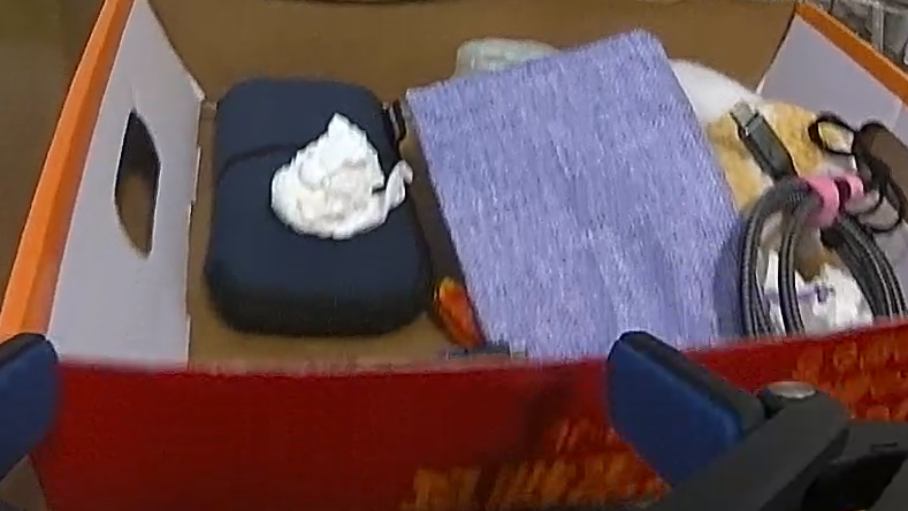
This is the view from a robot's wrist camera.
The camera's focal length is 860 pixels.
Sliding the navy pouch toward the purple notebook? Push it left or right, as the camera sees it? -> right
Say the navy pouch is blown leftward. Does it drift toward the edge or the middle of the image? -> the edge
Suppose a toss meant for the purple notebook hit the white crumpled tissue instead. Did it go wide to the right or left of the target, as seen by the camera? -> left
